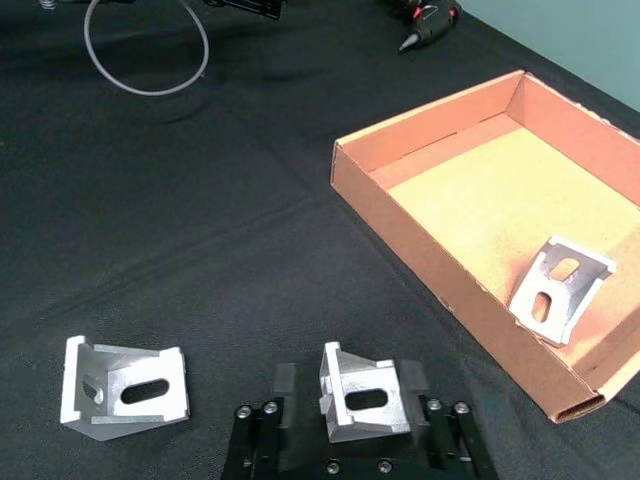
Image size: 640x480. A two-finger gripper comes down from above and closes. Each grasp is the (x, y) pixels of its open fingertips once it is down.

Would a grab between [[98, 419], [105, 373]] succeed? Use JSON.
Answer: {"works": false, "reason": "too_narrow"}

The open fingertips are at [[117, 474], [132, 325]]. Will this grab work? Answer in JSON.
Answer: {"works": true}

